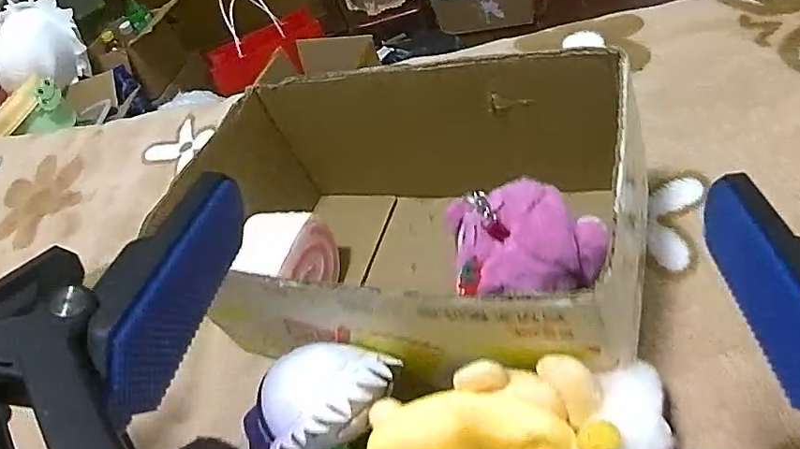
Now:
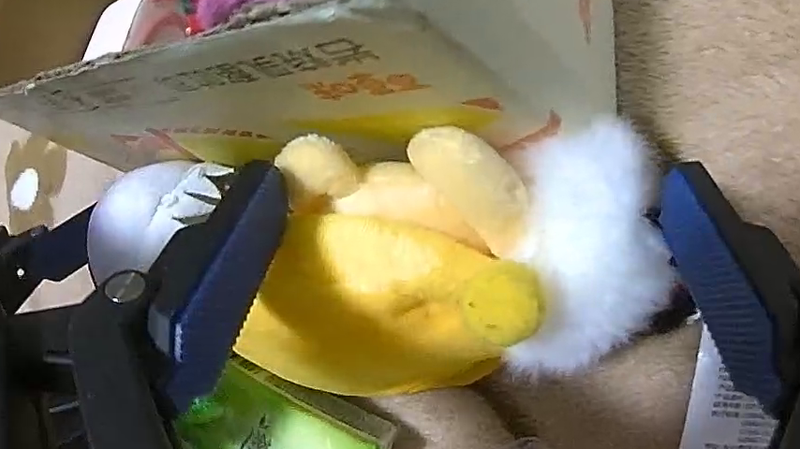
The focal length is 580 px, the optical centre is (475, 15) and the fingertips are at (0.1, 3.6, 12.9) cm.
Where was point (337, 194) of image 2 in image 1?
[498, 387]
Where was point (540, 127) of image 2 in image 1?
[611, 364]
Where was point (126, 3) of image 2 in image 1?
[286, 225]
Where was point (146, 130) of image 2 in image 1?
[335, 326]
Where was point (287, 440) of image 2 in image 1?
out of view
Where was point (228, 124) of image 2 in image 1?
[423, 338]
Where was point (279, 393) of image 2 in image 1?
out of view
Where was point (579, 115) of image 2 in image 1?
[628, 360]
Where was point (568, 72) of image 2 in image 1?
[628, 339]
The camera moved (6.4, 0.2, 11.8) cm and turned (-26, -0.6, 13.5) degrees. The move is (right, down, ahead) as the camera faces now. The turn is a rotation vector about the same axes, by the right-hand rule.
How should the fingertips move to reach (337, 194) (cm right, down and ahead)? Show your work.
In image 1: (498, 387)
Lens distortion: too large to triangulate
Depth ~ 11.3 cm
Right of the camera ~ -2.8 cm
Down from the camera ~ 3.7 cm
Offset = (right, down, depth) - fingertips = (-2.8, 3.7, 11.3) - (0.1, 3.6, 12.9) = (-2.9, 0.1, -1.6) cm
If I closed now, would that point be between the fingertips? maybe
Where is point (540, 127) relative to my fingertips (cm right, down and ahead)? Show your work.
In image 1: (611, 364)
Lens distortion: too large to triangulate
Depth ~ 11.9 cm
Right of the camera = (x - centre x) * depth / focal length = (540 - 475) * 11.9 / 580 = 1.3 cm
Down from the camera = (y - centre y) * depth / focal length = (127 - 15) * 11.9 / 580 = 2.3 cm
Offset = (right, down, depth) - fingertips = (1.3, 2.3, 11.9) - (0.1, 3.6, 12.9) = (1.2, -1.3, -1.0) cm
If I closed now, would that point be between the fingertips? maybe
